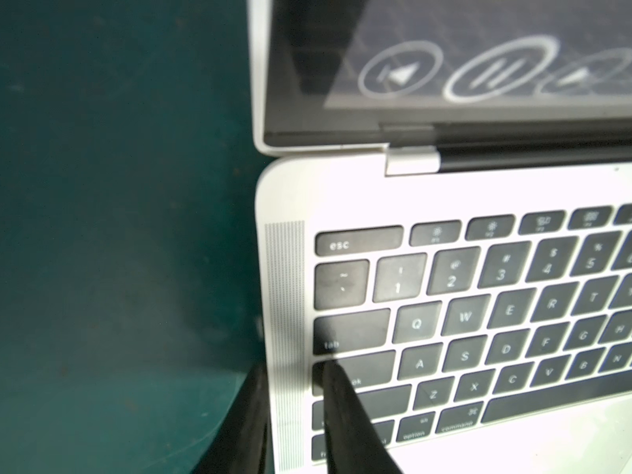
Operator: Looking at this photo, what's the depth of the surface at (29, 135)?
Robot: Measured from the camera, the surface at (29, 135) is 56 mm away.
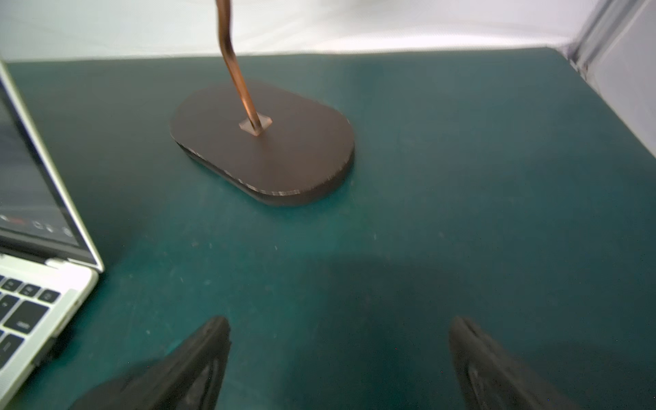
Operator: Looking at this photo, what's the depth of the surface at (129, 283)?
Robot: Measured from the camera, the surface at (129, 283) is 180 mm away.
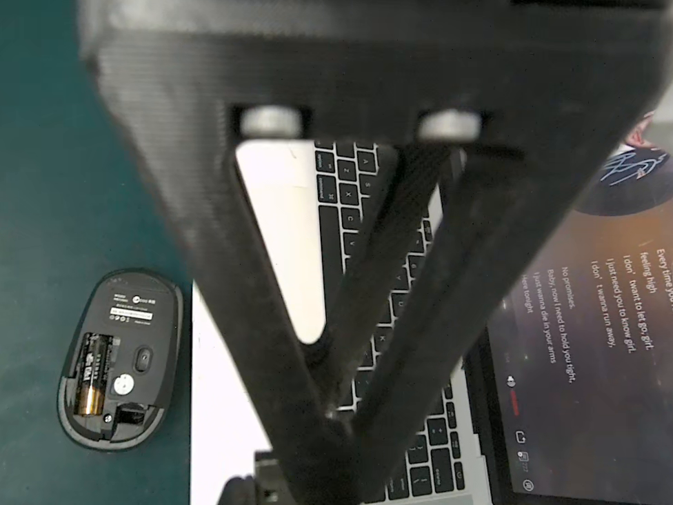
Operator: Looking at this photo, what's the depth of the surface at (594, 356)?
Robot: Measured from the camera, the surface at (594, 356) is 363 mm away.
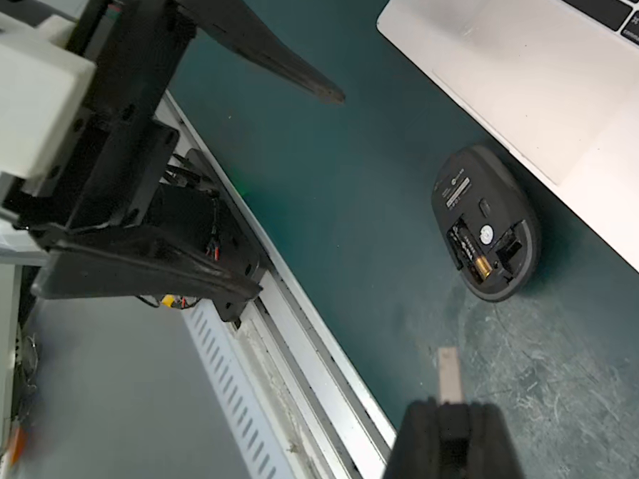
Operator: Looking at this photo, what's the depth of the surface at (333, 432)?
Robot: Measured from the camera, the surface at (333, 432) is 383 mm away.
